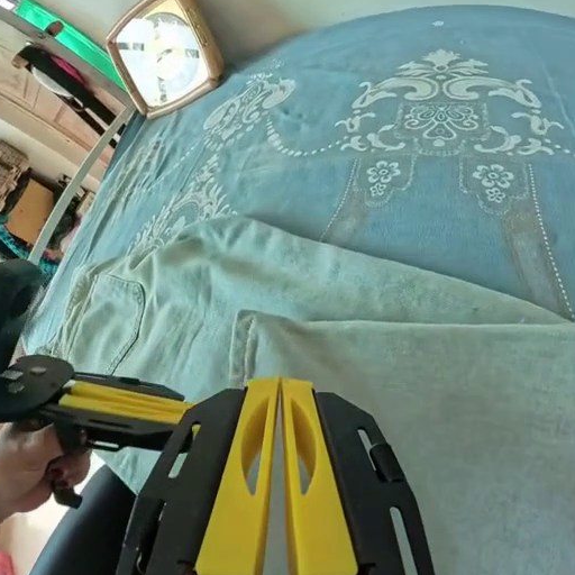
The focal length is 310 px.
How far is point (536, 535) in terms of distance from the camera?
117 mm

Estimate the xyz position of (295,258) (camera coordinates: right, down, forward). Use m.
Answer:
(0.008, -0.029, 0.325)

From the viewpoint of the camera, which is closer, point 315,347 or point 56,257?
point 315,347

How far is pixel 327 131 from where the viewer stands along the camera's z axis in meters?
0.449

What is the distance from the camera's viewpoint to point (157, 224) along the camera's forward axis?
587mm

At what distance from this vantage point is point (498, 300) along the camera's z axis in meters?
0.205

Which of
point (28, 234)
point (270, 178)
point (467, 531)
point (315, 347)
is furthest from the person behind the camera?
point (28, 234)

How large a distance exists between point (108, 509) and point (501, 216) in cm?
54.6

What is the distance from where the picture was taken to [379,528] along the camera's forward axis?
0.180 ft

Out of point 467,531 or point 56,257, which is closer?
point 467,531

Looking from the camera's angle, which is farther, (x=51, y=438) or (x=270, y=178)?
(x=270, y=178)

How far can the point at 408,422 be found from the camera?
0.194 meters

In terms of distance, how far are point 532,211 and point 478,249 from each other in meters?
0.071

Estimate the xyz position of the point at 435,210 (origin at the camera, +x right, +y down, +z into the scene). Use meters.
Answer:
(0.139, -0.081, 0.292)

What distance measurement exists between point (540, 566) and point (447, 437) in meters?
0.112

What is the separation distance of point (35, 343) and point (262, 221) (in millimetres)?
767

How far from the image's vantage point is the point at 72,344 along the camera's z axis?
1.590ft

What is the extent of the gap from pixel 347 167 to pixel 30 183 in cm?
247.9

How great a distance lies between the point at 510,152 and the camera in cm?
28.6

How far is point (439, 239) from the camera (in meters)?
0.274

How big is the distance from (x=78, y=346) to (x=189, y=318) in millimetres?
269

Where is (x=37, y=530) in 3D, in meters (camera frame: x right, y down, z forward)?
(-1.830, 1.541, 1.330)

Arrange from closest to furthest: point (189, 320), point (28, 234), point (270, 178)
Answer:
point (189, 320), point (270, 178), point (28, 234)
